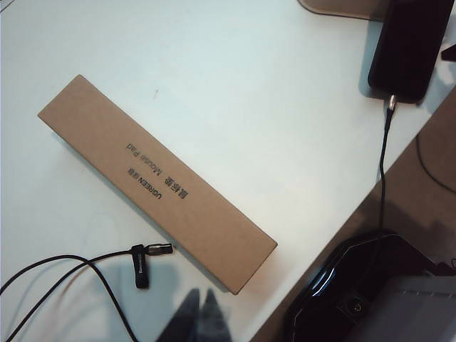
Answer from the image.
Q1. How much jaw opening does the cardboard box require?
A1. 6.5cm

Q2. Please estimate the real-world length of the cardboard box, taking its longest visible dimension.
A2. 29.2cm

Q3. How far away does the cardboard box sit from the point where this was shot?
A3. 34.4cm

